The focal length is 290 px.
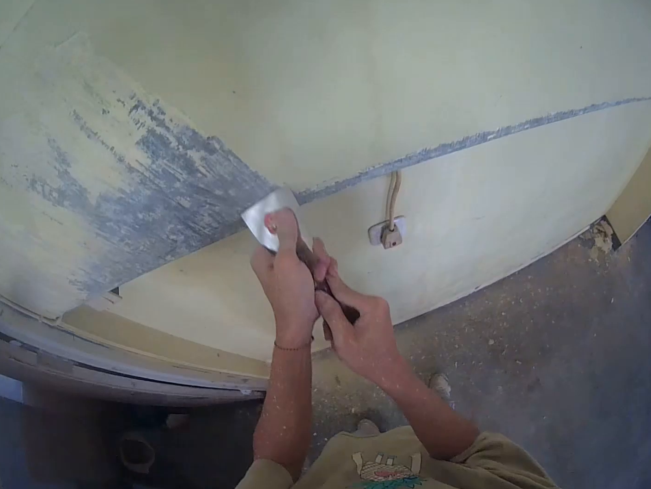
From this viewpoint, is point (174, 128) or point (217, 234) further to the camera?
point (217, 234)

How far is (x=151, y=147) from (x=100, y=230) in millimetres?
140

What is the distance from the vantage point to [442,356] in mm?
1298

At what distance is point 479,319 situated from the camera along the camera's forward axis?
1320 mm

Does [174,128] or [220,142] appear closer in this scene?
[174,128]

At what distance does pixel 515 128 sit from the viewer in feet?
0.960

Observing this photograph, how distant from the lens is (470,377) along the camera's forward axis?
1206mm

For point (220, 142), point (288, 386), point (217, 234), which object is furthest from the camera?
point (217, 234)

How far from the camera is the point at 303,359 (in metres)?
0.298

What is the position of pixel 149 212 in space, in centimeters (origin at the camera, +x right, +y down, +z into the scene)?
(-18.9, -3.4, 26.3)

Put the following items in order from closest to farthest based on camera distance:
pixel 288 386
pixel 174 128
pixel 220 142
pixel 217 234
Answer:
pixel 174 128 < pixel 220 142 < pixel 288 386 < pixel 217 234

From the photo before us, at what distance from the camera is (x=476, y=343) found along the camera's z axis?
1.266 m

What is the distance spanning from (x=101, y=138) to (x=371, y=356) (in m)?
0.328

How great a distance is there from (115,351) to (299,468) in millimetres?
587

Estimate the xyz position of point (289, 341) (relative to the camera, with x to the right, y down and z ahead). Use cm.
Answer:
(-3.7, 10.0, 28.1)

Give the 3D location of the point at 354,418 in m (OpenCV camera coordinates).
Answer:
(0.163, 0.917, 1.301)

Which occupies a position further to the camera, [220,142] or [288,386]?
[288,386]

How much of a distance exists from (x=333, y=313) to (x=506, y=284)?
1477 millimetres

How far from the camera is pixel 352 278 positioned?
0.748m

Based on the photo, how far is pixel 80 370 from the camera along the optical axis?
49.2 centimetres

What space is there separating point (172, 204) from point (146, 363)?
0.676 metres

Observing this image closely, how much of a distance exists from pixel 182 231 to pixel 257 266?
0.340 feet

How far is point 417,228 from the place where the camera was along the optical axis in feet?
1.976
